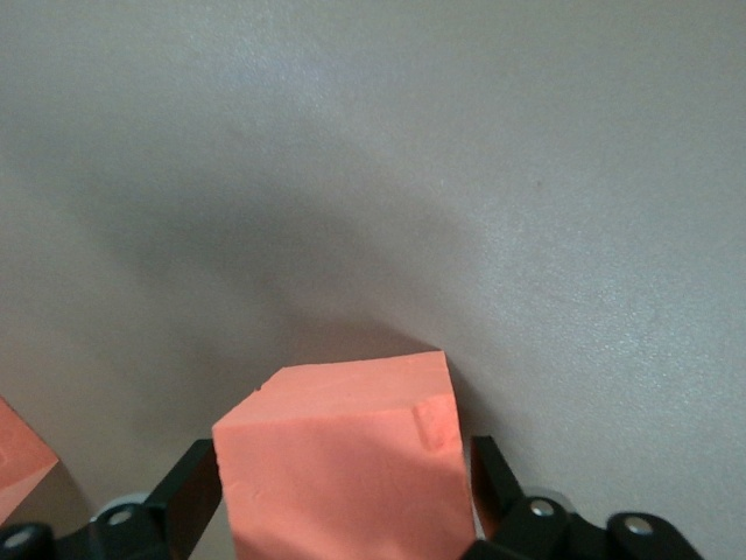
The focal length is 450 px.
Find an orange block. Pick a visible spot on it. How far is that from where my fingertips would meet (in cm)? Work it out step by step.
Where the fingertips would meet: pixel (345, 446), depth: about 16.4 cm
Orange block: pixel (340, 457), depth: about 11.0 cm
Ahead = object depth - fingertip depth = 11.0 - 16.4 = -5.4 cm
Right of the fingertips: about 0.2 cm
Down from the fingertips: about -1.7 cm
Distance = sqrt(ahead^2 + right^2 + down^2) = sqrt((-5.4)^2 + 0.2^2 + (-1.7)^2) = 5.7 cm
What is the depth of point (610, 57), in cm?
15.2
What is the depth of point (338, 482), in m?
0.11
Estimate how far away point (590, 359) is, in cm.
15.8
